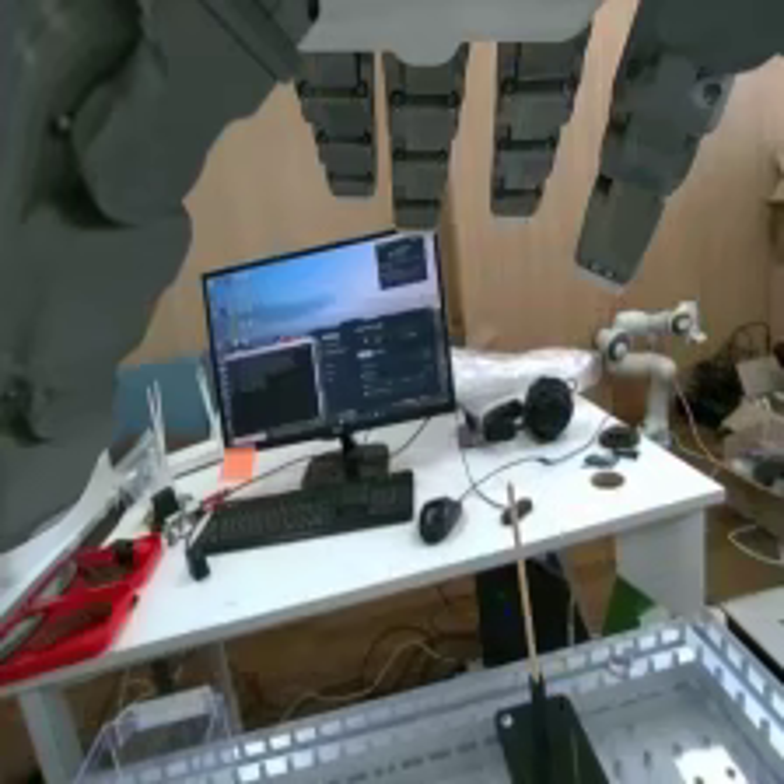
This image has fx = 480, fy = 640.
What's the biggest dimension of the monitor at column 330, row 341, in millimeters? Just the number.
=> 540
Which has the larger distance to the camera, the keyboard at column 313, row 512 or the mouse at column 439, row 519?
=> keyboard
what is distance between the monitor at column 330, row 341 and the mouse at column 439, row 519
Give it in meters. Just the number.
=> 0.423
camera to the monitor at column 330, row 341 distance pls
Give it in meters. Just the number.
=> 1.083
